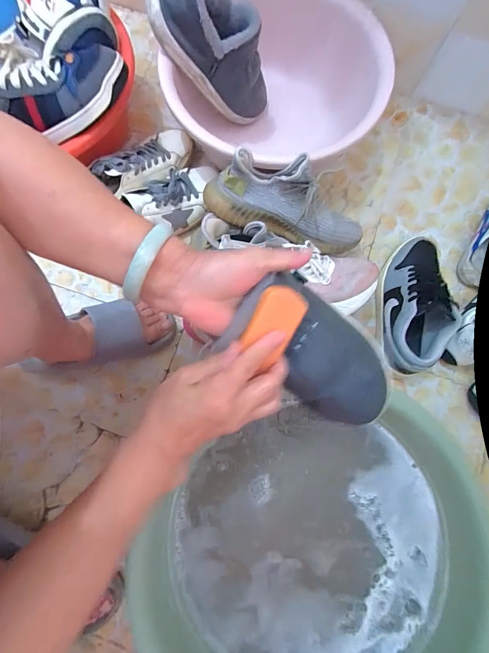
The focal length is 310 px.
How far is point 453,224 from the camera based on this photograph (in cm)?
62.3

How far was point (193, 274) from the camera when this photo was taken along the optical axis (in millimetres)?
264

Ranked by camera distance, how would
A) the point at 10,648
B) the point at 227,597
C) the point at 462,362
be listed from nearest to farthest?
the point at 10,648 < the point at 227,597 < the point at 462,362

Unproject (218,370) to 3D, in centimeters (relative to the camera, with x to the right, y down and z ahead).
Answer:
(-2.3, 4.0, 27.5)

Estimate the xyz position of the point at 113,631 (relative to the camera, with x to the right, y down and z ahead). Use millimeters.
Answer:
(-216, 501, 505)

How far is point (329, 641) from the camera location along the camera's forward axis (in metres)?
0.416

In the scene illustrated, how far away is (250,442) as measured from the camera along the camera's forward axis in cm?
46.2

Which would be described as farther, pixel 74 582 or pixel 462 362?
pixel 462 362

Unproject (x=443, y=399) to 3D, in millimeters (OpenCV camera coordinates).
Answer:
(367, 134, 566)

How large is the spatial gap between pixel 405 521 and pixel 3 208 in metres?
0.594

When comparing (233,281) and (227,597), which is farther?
(227,597)

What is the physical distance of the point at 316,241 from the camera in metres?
0.548

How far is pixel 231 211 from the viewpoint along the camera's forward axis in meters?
0.519

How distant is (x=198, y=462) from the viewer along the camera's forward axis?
0.457m

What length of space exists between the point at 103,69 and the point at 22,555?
60.5 cm

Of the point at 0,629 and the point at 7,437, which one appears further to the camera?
the point at 7,437

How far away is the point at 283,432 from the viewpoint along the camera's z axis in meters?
0.467

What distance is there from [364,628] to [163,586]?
277 millimetres

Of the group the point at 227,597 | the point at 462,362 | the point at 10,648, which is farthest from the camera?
the point at 462,362

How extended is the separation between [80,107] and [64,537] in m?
0.563

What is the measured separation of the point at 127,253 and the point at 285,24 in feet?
2.224

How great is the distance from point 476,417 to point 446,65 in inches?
26.78

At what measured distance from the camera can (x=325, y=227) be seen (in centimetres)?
53.6
